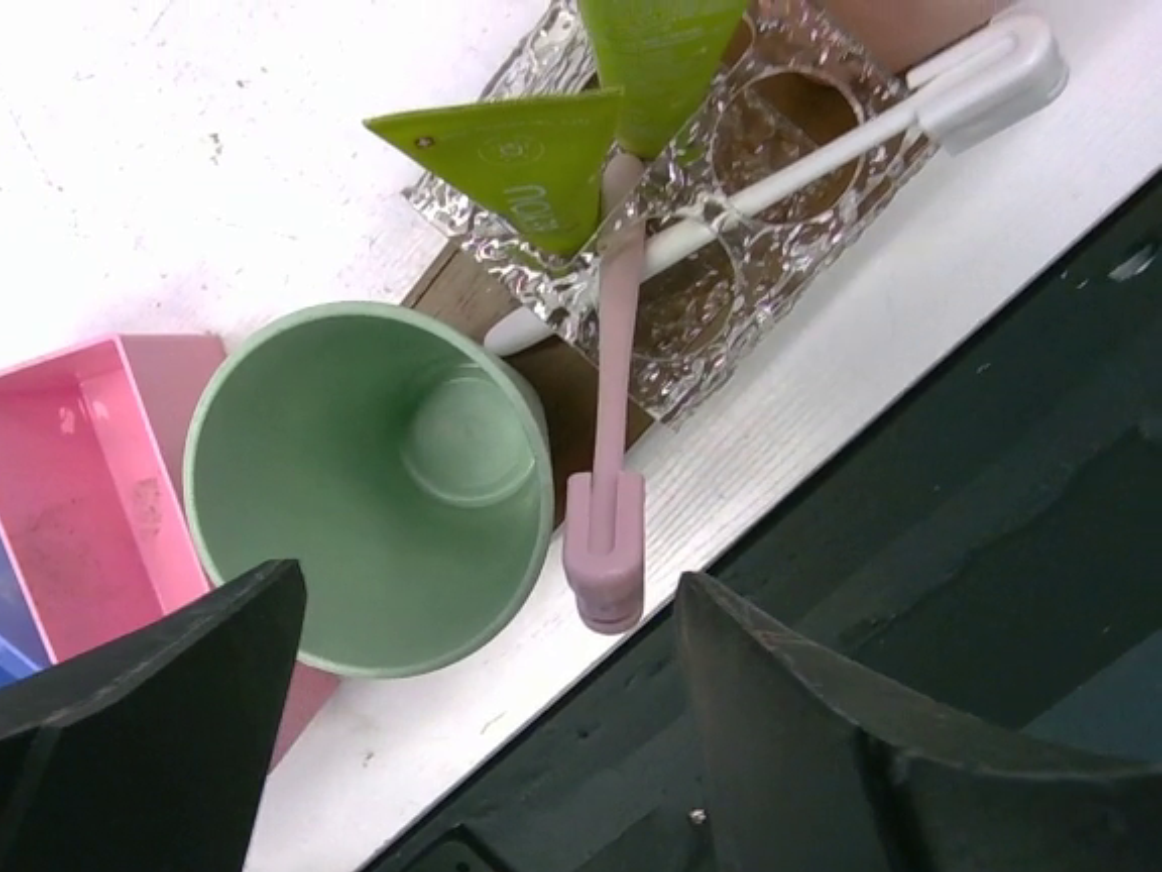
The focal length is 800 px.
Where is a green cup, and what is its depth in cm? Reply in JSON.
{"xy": [366, 445], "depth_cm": 27.9}
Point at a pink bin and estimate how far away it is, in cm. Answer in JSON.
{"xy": [75, 434], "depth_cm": 33.7}
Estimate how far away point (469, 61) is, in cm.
30.3
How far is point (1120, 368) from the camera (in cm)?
29.3
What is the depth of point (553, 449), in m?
0.300
